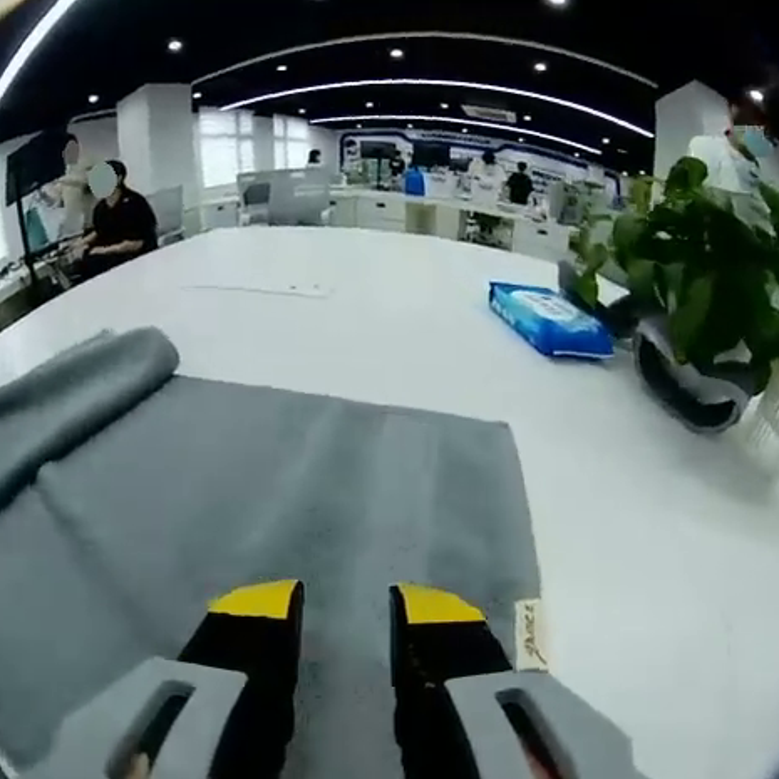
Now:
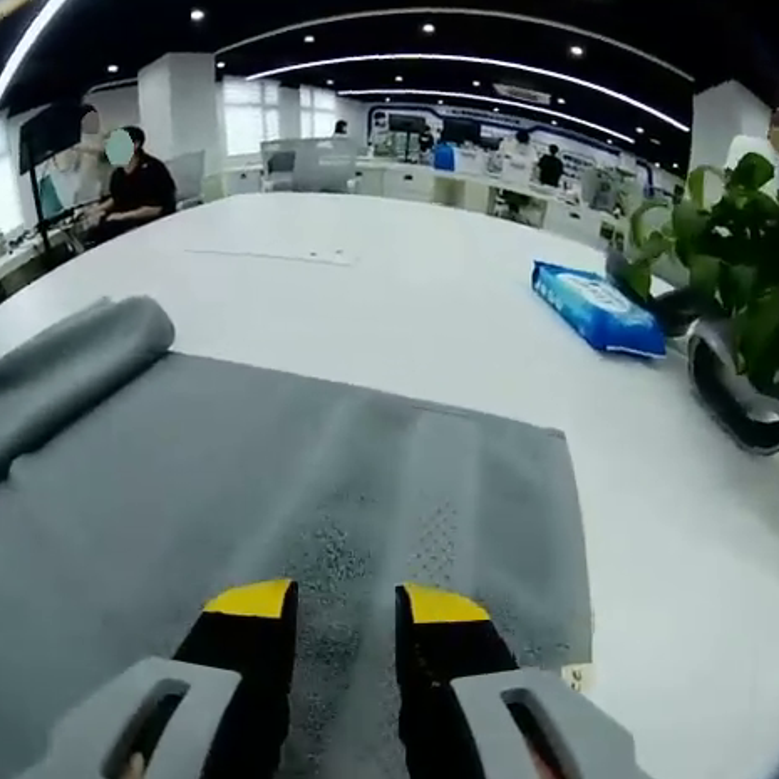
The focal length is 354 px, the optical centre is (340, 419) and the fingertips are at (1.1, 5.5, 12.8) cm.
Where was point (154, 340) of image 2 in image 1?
[161, 367]
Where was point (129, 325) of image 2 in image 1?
[136, 354]
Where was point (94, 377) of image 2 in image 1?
[105, 400]
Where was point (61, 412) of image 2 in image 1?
[72, 433]
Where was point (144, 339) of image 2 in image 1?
[152, 365]
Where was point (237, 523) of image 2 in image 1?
[236, 524]
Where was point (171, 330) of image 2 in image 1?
[176, 357]
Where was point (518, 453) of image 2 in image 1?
[470, 443]
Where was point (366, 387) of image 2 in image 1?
[343, 398]
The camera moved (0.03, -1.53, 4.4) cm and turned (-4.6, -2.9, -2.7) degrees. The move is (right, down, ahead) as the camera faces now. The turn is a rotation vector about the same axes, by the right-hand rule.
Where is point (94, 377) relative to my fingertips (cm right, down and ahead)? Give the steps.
In image 1: (105, 400)
Lens distortion: too large to triangulate
Estimated depth ≈ 21.4 cm
Right of the camera ≈ -18.1 cm
Down from the camera ≈ -3.1 cm
Offset = (right, down, depth) − fingertips = (-18.1, -3.1, 21.4) − (1.1, 5.5, 12.8) = (-19.2, -8.6, 8.6) cm
Between the fingers? no
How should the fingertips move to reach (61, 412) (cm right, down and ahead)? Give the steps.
In image 1: (72, 433)
Lens distortion: too large to triangulate
Estimated depth ≈ 19.4 cm
Right of the camera ≈ -19.8 cm
Down from the camera ≈ -0.5 cm
Offset = (right, down, depth) − fingertips = (-19.8, -0.5, 19.4) − (1.1, 5.5, 12.8) = (-20.9, -6.0, 6.6) cm
Between the fingers? no
